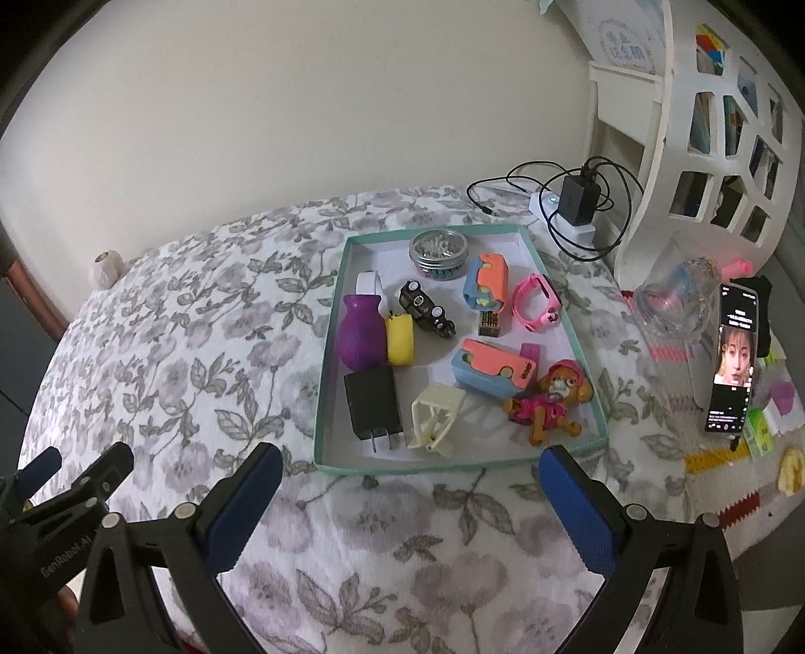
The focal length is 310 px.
I need the image direction: is the round tin at (439, 253) up or down from the dog figurine in this shot?
Up.
How must the cream clip at (435, 415) translate in the camera frame (left/right, up/down, forward/back) to arrive where the black charger plug at (372, 403) is?
5.0 cm to the left / 1.0 cm up / 0.0 cm back.
Going by the image alone, is the dog figurine on the right or the left of the black toy car?
Right.
To drag the cream clip across to the black toy car, does it go up or down in the image?
Up.
